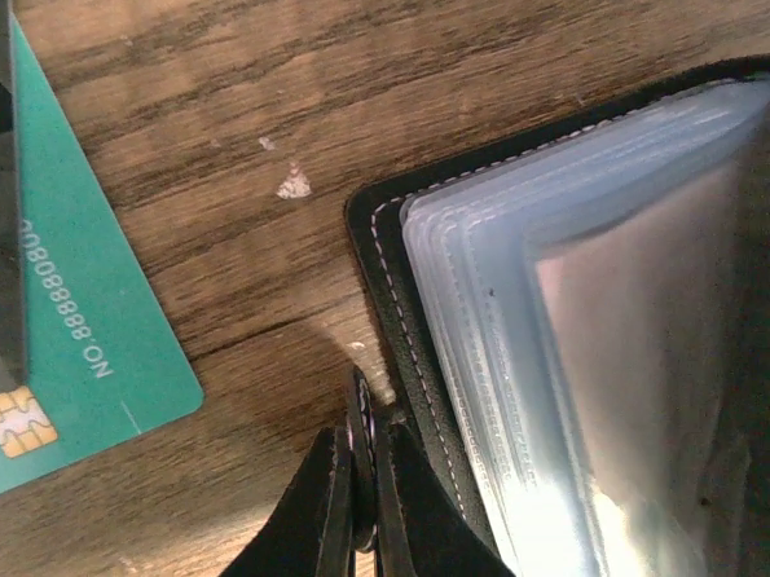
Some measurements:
### The camera is staying still. Which way should the teal card located at 113,377 move so it's centred from side to side in the photo?
right

### To reach the card holder located at 461,237, does the teal card located at 113,377 need to go left or right, judging by the image?
right

### Where is the teal card located at 113,377 vertically in the frame compared to the card holder located at 461,237, up or down?
down

